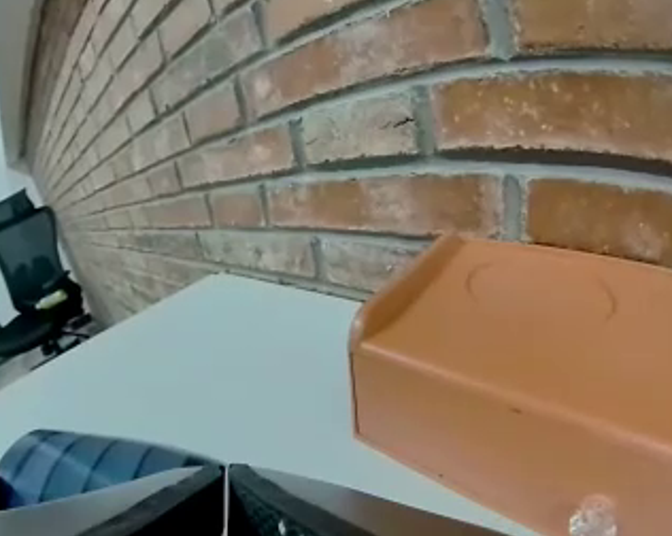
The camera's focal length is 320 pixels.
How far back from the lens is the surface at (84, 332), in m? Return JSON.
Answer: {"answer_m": 1.719}
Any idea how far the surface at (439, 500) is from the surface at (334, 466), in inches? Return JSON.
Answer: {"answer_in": 2.2}
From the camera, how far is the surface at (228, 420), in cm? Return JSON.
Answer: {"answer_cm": 19.5}
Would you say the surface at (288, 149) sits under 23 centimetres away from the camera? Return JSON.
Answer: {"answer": false}
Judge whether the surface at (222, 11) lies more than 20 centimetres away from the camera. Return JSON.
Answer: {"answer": true}
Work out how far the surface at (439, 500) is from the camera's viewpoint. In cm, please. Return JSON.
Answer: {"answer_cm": 13.8}
